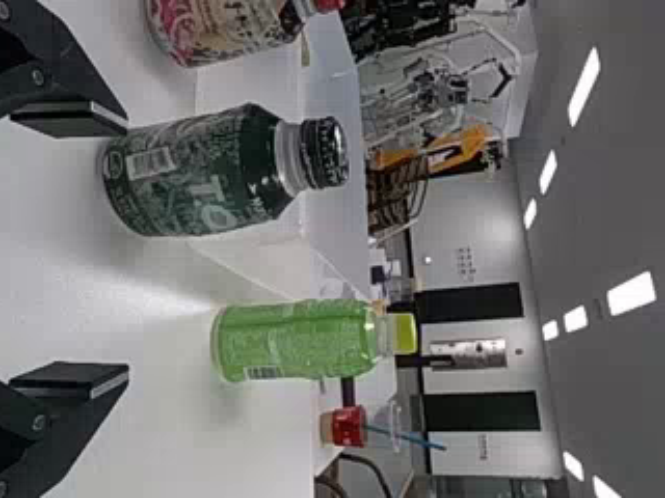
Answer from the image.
<question>Need to know if the point at (639, 376) is further from the camera than the dark bottle seen at (200, 173).</question>
<answer>Yes.</answer>
<question>Need to know if the point at (630, 171) is further from the camera than the point at (167, 90).</question>
<answer>Yes.</answer>
<question>Need to know if the point at (213, 247) is further from the camera than the point at (562, 44).</question>
<answer>No.</answer>
<question>Need to know if the point at (601, 430) is further from the camera than the point at (495, 345).</question>
<answer>No.</answer>
<question>How far would I have to move to get from the point at (639, 376) to the dark bottle seen at (200, 173) in a straight line?</question>
<answer>Around 5.56 metres.</answer>
